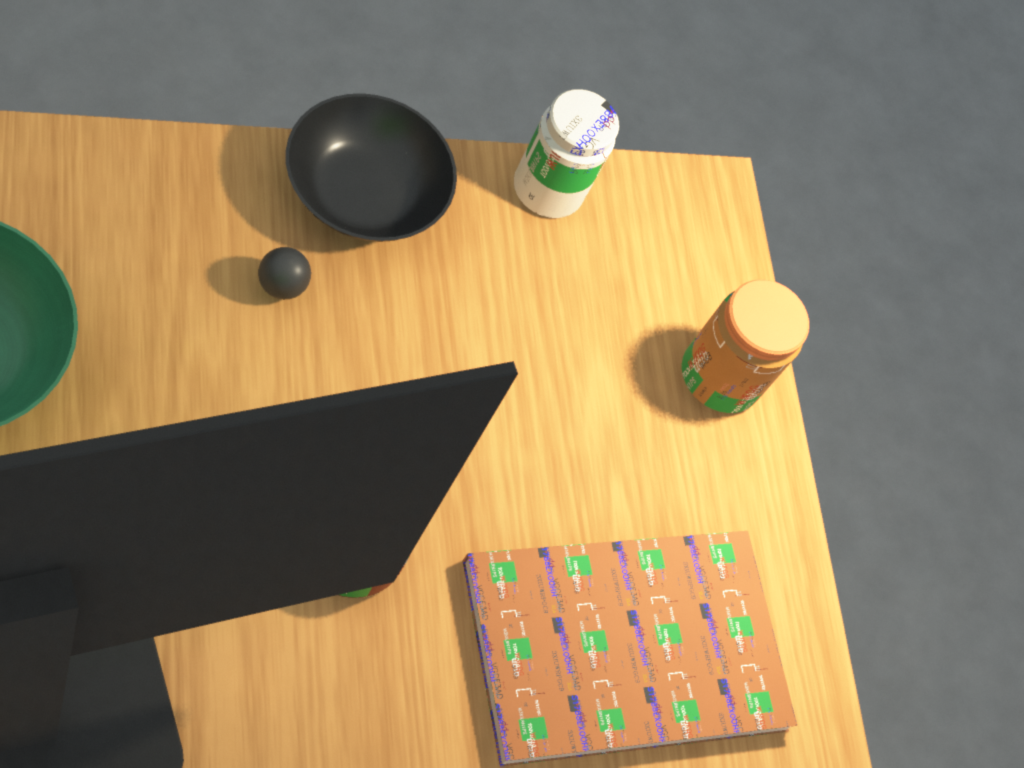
- I want to know how far the ball near 284,273 is from the camera.
(A) 1.4 m
(B) 2.8 m
- A
- I need the actual distance from the bowl near 371,167 to the jar near 745,346, not the on-screen one.
(A) 0.1 m
(B) 0.4 m
(C) 0.2 m
- B
- Roughly how far is the spot at 564,753 from the spot at 910,191 in the actual scene?
(A) 11.2 m
(B) 3.0 m
(C) 1.6 m
(D) 5.8 m
- C
- Can you tell how far the bowl near 371,167 is from the camera?
(A) 1.5 m
(B) 2.7 m
- A
